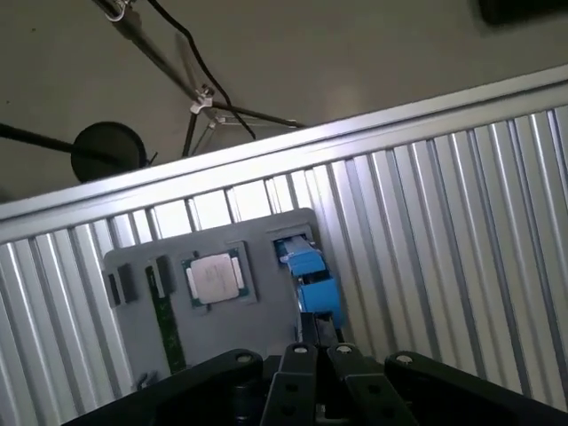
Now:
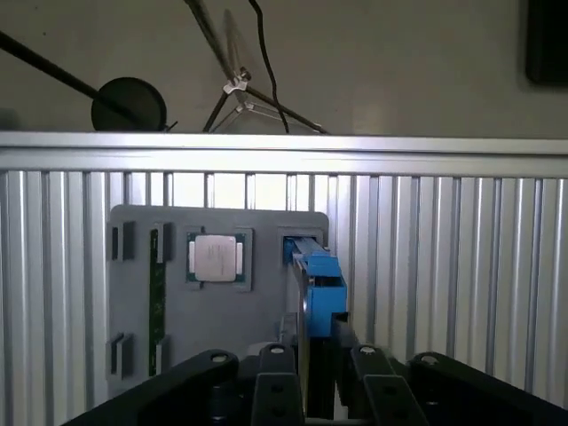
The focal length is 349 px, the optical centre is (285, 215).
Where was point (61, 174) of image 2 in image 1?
[47, 236]
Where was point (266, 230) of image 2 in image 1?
[256, 239]
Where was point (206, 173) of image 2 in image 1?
[185, 199]
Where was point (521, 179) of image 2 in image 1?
[493, 125]
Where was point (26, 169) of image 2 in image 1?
[13, 239]
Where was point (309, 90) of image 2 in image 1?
[275, 89]
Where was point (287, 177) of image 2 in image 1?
[265, 182]
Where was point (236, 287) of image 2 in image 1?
[242, 301]
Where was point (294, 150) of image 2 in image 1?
[264, 154]
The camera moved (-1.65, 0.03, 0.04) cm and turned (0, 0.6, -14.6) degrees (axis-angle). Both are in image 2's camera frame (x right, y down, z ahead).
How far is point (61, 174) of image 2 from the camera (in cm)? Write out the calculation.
Same point in image 1: (47, 236)
Lens distortion: small
With the camera's turn undone = (47, 236) rotated by (0, -0.6, 14.6) degrees = (44, 175)
Disparity in x = 44 − 61 = -17 px
Pixels from centre = 44 − 285 = -241 px
Depth = (focal length × move right − pixels from centre × move ahead) / disparity = (349 × (-1.65) − (-241) × 0.04) / (-17) = (-575.85 − (-9.64)) / (-17) = -566.21 / (-17) = 33.3 cm
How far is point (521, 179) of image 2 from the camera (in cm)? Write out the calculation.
Same point in image 1: (493, 125)
Lens distortion: small
With the camera's turn undone = (493, 125) rotated by (0, -0.6, 14.6) degrees = (504, 180)
Disparity in x = 504 − 521 = -17 px
Pixels from centre = 504 − 285 = 219 px
Depth = (focal length × move right − pixels from centre × move ahead) / disparity = (349 × (-1.65) − 219 × 0.04) / (-17) = (-575.85 − 8.76) / (-17) = -584.61 / (-17) = 34.4 cm
